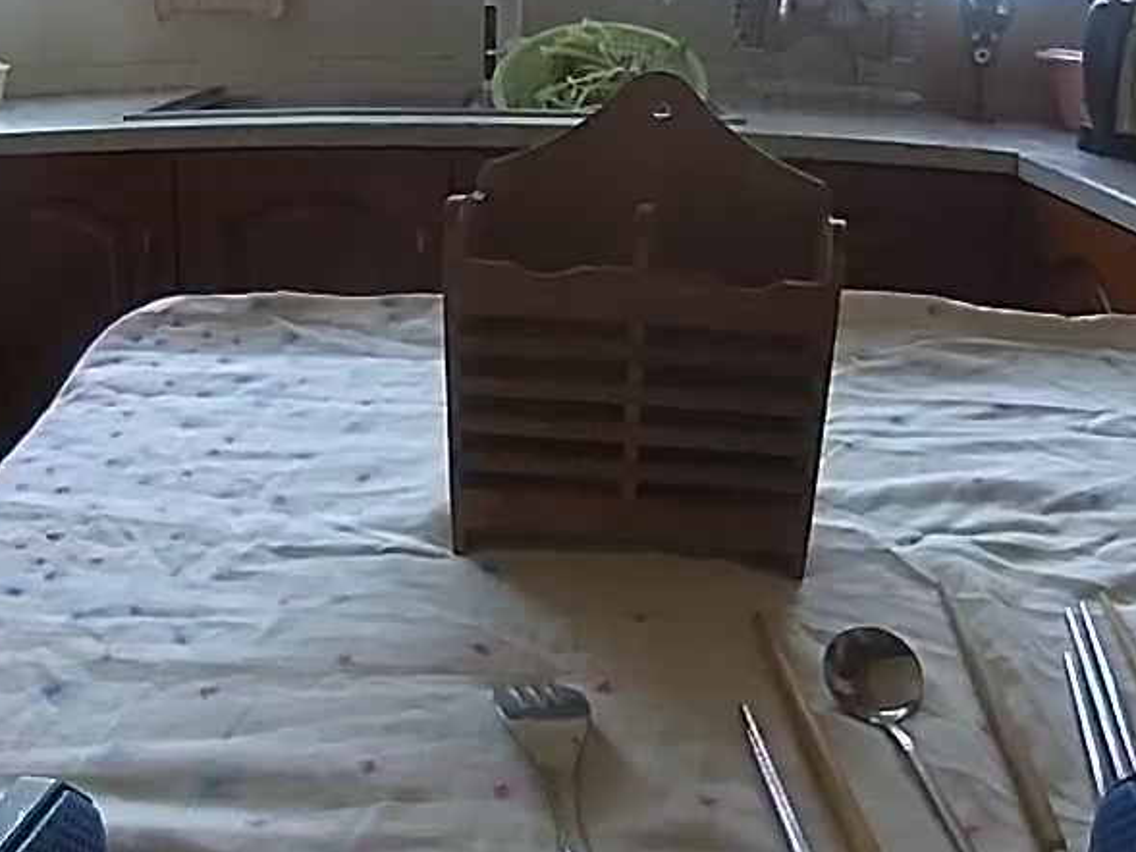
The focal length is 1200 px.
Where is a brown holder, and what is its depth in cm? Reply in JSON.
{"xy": [643, 282], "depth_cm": 42.7}
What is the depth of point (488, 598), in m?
0.435
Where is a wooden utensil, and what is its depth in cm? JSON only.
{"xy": [1050, 847], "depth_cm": 30.4}
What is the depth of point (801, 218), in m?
0.475
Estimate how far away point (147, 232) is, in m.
1.431
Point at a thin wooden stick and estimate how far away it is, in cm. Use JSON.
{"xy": [803, 725], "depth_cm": 36.2}
